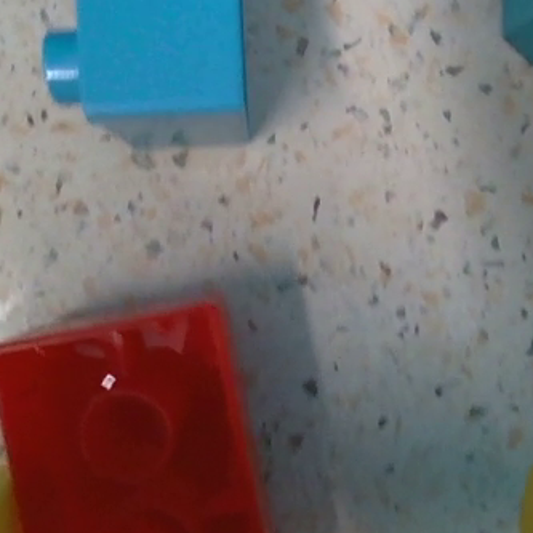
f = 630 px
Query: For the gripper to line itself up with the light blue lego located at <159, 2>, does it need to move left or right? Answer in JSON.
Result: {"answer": "left"}
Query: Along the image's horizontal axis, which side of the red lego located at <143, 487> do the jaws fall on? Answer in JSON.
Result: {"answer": "right"}
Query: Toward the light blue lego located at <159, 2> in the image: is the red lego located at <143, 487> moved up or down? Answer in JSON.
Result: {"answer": "up"}
